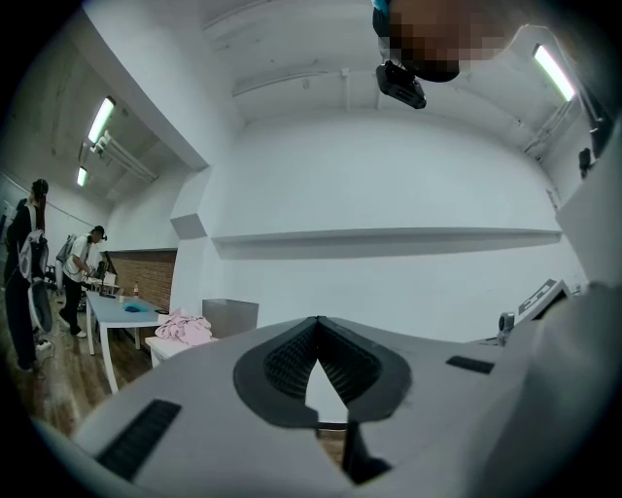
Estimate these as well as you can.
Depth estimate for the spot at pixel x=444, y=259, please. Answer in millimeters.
866 millimeters
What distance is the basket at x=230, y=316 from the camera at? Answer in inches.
29.8 inches
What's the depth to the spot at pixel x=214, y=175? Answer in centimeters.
107.2 centimeters
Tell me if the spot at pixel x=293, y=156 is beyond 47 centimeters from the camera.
Yes
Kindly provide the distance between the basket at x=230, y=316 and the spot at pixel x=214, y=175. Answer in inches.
45.2 inches
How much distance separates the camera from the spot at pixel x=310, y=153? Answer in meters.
1.118 meters
